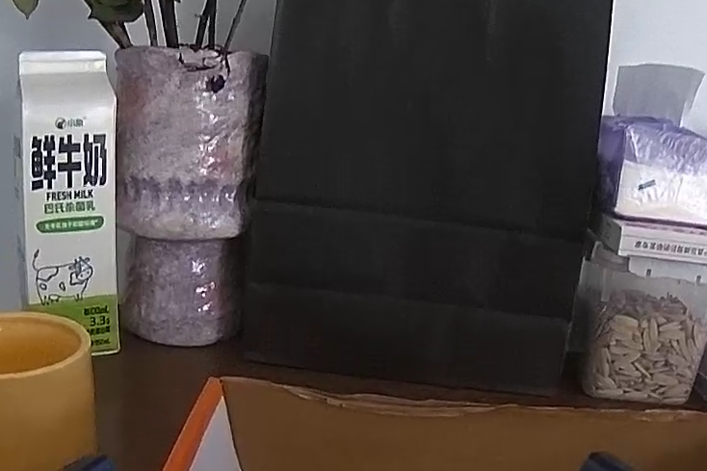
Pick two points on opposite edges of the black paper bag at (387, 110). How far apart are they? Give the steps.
True span ~ 24.5 cm
Edge pixels: (267, 97), (597, 135)
Apparent span = sqrt((597 - 267)**2 + (135 - 97)**2) = 332 px
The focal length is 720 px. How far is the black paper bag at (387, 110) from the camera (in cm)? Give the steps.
Depth = focal length * true span / apparent span = 720 * 24.5 / 332 = 53.1 cm
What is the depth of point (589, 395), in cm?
54.9
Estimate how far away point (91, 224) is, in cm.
50.9
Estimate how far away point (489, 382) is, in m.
0.55
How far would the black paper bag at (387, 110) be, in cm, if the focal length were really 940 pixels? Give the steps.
Depth = focal length * true span / apparent span = 940 * 24.5 / 332 = 69.4 cm
